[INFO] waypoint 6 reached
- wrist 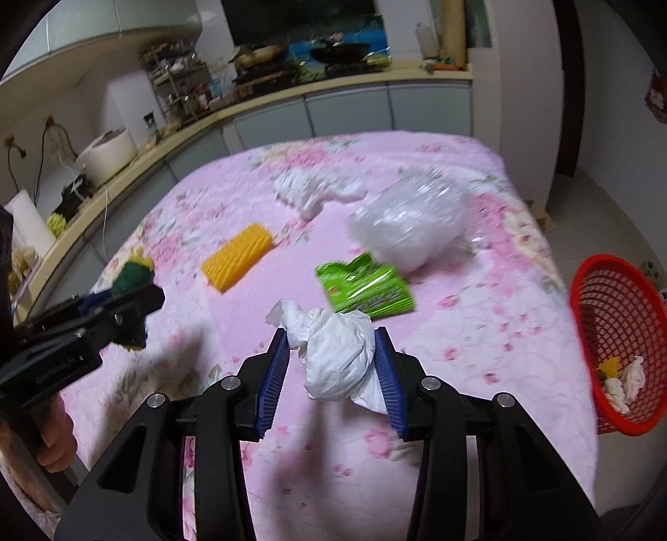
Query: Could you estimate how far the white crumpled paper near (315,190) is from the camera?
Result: 28.2cm
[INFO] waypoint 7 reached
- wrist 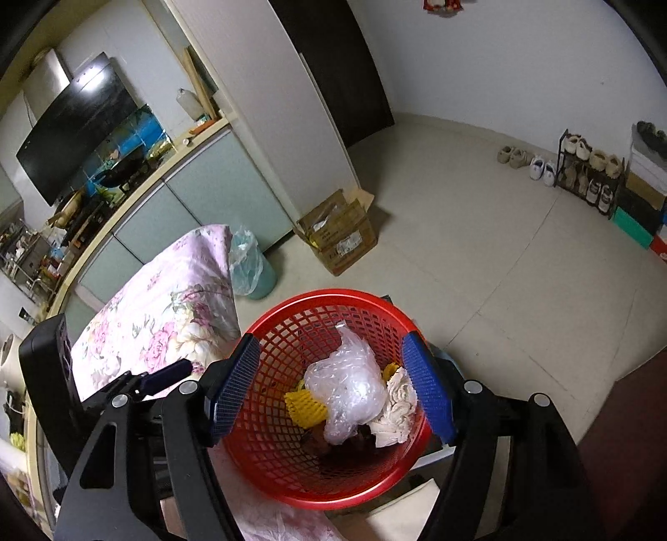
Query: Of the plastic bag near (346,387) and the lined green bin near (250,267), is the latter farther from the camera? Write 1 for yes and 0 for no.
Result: 1
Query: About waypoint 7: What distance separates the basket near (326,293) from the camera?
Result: 25.2cm
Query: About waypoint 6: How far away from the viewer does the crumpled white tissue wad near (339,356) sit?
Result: 10.0cm
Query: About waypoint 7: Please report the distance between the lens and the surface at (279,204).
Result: 129.6cm
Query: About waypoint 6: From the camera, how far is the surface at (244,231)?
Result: 26.5cm
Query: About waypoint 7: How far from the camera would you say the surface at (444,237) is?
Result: 105.6cm
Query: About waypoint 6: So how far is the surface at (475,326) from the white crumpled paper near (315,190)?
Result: 21.8cm
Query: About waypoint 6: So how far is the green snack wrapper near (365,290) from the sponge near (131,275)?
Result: 15.9cm
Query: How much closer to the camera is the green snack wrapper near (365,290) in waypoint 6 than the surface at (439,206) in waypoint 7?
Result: 100.9cm
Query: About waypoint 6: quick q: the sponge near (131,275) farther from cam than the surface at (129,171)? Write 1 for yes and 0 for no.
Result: 0
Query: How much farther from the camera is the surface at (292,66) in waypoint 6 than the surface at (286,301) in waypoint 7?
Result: 80.4cm
